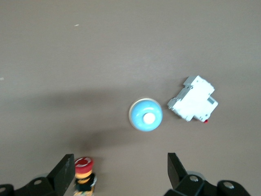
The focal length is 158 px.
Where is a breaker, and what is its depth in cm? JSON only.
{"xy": [193, 104], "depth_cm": 28.6}
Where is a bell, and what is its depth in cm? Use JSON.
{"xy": [146, 115], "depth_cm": 27.4}
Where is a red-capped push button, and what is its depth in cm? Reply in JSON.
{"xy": [83, 171], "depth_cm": 28.3}
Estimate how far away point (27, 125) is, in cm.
29.7
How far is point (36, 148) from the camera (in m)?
0.30
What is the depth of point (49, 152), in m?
0.30
